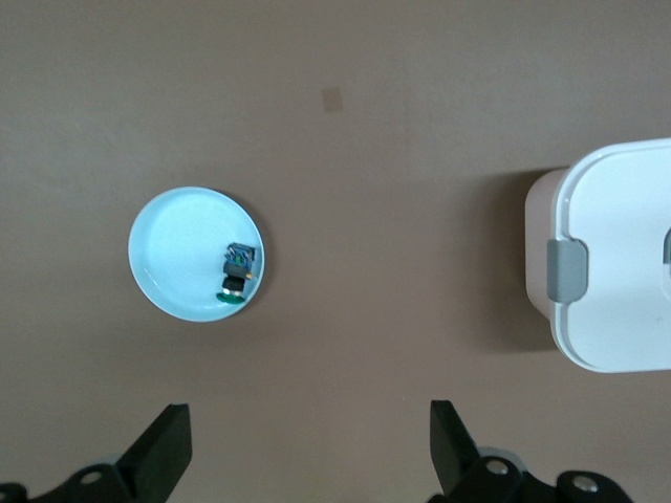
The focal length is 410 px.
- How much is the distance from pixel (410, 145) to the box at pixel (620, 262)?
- Going straight from pixel (410, 145) to the box at pixel (620, 262) covers 27.4 centimeters.
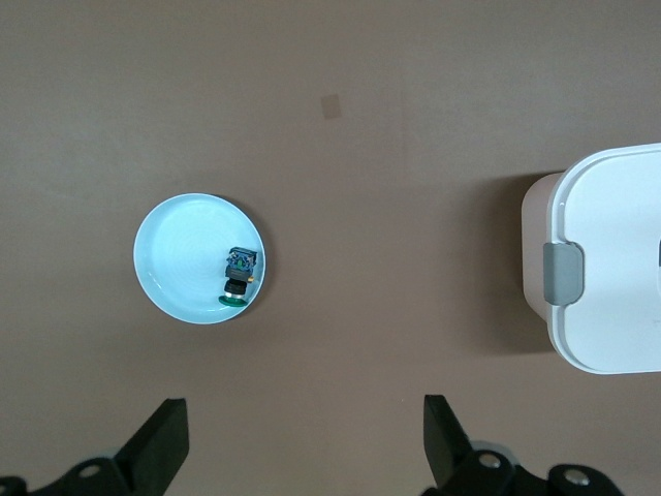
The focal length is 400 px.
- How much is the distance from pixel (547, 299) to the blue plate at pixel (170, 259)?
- Going straight from pixel (547, 299) to the blue plate at pixel (170, 259) covers 48.3 centimeters.
